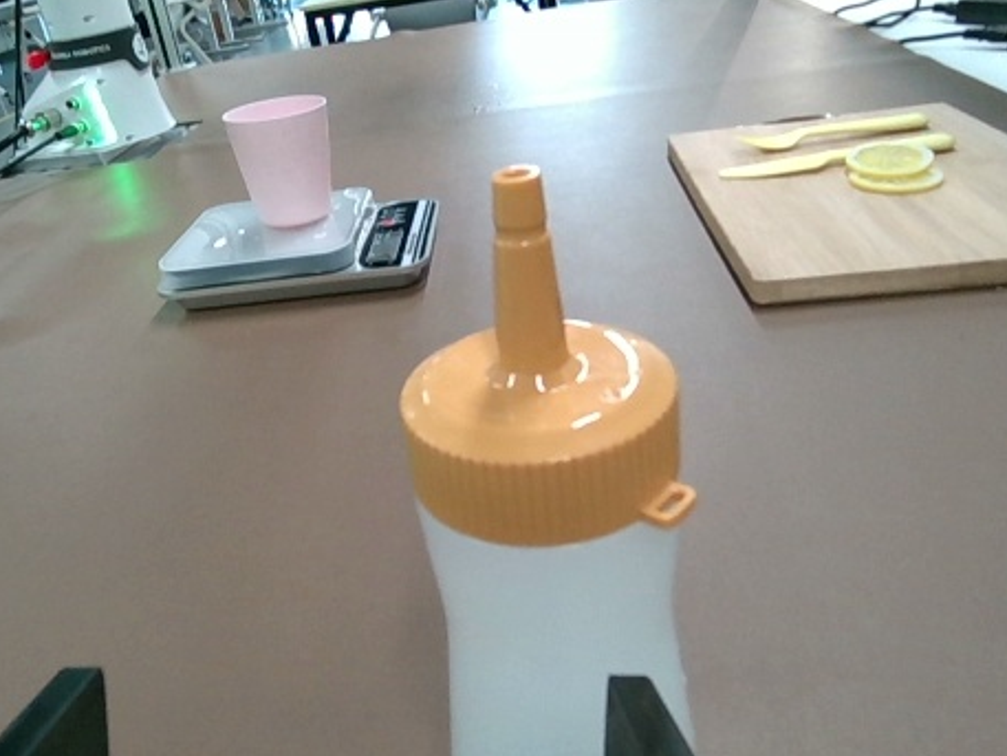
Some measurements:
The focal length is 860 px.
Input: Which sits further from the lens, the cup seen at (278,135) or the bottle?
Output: cup
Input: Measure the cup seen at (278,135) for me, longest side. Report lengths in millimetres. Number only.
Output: 101
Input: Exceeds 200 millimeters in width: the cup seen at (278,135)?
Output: No.
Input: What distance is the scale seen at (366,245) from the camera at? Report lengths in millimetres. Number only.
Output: 633
